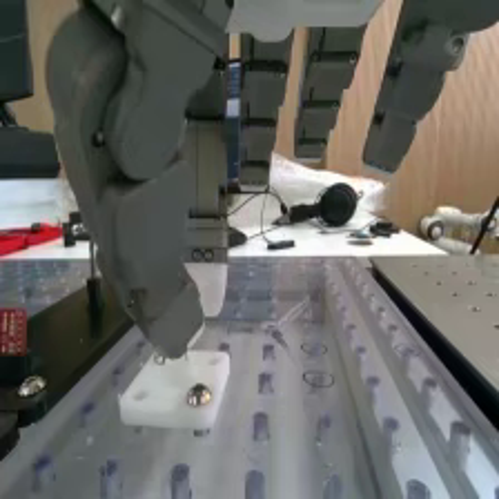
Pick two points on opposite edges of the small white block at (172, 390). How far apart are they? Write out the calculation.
Real span ≈ 4.1 cm
Edge pixels: (125, 390), (223, 390)
Apparent span = 223 - 125 = 98 px
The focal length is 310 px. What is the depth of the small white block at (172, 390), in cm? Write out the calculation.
Depth = focal length × real span / apparent span = 310 × 4.1 / 98 = 13.0 cm
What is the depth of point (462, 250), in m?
2.212
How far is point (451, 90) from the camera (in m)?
2.426
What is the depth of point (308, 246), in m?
0.712
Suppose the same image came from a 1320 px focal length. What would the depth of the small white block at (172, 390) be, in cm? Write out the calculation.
Depth = focal length × real span / apparent span = 1320 × 4.1 / 98 = 55.2 cm
